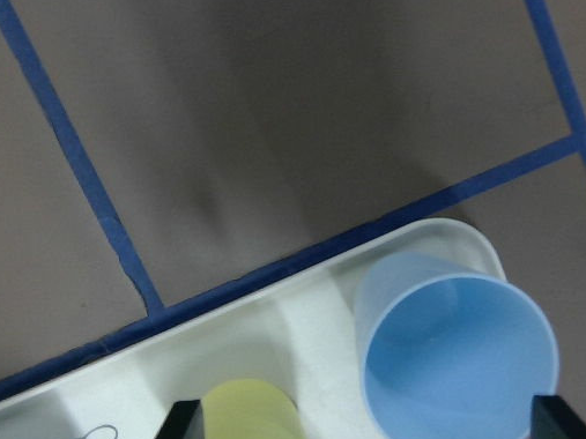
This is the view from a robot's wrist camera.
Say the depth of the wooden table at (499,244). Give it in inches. I can't answer that: there isn't a wooden table in the photo.
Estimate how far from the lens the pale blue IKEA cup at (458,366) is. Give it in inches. Estimated at 9.6 inches.
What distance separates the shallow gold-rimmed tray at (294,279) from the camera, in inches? The camera can't see the shallow gold-rimmed tray from here.
